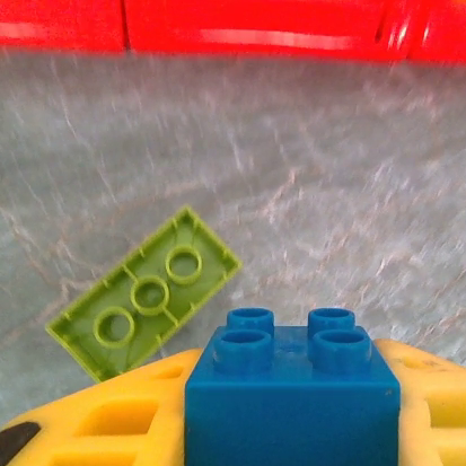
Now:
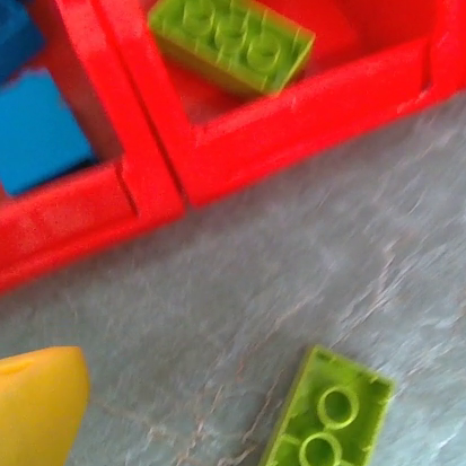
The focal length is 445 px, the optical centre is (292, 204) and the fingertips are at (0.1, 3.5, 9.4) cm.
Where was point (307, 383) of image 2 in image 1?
[166, 236]
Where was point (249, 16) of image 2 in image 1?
out of view
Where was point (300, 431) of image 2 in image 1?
[142, 270]
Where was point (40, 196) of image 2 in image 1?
out of view
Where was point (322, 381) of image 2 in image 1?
[180, 239]
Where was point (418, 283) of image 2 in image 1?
[306, 211]
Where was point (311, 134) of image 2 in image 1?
[263, 34]
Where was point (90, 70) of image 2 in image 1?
out of view
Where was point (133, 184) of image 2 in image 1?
out of view
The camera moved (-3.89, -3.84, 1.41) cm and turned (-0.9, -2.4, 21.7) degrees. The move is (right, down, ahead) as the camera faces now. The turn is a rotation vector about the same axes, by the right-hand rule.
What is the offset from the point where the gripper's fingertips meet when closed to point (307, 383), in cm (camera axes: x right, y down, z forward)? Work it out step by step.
Match in image 1: (166, 236)
Lens distortion: small
With the camera's turn undone = (166, 236) rotated by (0.9, 2.4, -21.7) degrees = (205, 269)
Disparity in y = 269 - 383 = -114 px
Pixels from centre = 269 - 204 = 65 px
Depth = (focal length × move down - pixels from centre × move ahead) / disparity = (445 × (-3.84) - 65 × 1.41) / (-114) = (-1708.8 - 91.65) / (-114) = -1800.45 / (-114) = 15.8 cm
Right of the camera = (x - centre x) × depth / focal length = (307 - 292) × 15.8 / 445 = 0.5 cm
Down from the camera = (y - centre y) × depth / focal length = (383 - 204) × 15.8 / 445 = 6.4 cm
Offset = (right, down, depth) - fingertips = (0.5, 6.4, 15.8) - (0.1, 3.5, 9.4) = (0.4, 2.9, 6.4) cm
If I closed now, would that point be between the fingertips? no
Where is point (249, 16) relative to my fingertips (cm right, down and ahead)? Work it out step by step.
Match in image 1: out of view, so can't triangulate
Estimated depth ≈ 19.0 cm
Right of the camera = (x - centre x) × depth / focal length = (249 - 292) × 19.0 / 445 = -1.8 cm
Down from the camera = (y - centre y) × depth / focal length = (16 - 204) × 19.0 / 445 = -8.0 cm
Offset = (right, down, depth) - fingertips = (-1.8, -8.0, 19.0) - (0.1, 3.5, 9.4) = (-1.9, -11.5, 9.6) cm
If I closed now, would that point be between the fingertips? no
